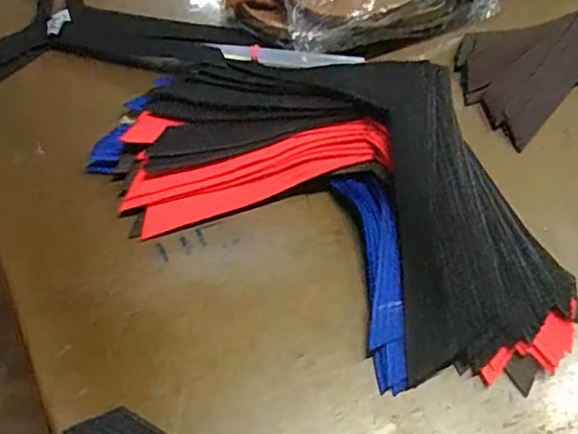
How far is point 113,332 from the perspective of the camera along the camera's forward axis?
0.395 meters

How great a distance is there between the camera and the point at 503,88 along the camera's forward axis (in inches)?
20.45

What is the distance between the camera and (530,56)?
0.531 meters

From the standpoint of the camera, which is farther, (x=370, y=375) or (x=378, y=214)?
(x=378, y=214)

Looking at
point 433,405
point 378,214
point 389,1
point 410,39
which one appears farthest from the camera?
point 410,39

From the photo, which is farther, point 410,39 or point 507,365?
point 410,39

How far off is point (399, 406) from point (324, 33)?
1.009 feet

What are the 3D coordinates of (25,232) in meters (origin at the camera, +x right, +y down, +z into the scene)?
(-0.204, 0.012, 0.458)

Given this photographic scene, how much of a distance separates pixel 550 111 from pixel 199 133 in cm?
29.7

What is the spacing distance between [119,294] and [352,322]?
0.163 metres

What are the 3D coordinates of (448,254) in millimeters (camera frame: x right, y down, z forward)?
(101, 24, 383)

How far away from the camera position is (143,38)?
0.564 metres

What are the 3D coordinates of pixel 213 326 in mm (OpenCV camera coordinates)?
(-51, 73, 396)

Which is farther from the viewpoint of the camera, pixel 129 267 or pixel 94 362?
pixel 129 267

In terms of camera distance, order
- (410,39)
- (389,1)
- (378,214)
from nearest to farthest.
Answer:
(378,214), (389,1), (410,39)

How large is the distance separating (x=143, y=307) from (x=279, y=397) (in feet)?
0.372

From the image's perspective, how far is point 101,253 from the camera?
43.4cm

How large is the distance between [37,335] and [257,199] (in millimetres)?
179

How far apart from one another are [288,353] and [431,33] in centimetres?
33.6

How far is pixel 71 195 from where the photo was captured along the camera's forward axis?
1.527 ft

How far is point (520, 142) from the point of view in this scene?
494 millimetres

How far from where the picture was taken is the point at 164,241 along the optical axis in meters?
0.431

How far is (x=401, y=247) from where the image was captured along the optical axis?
0.396 m
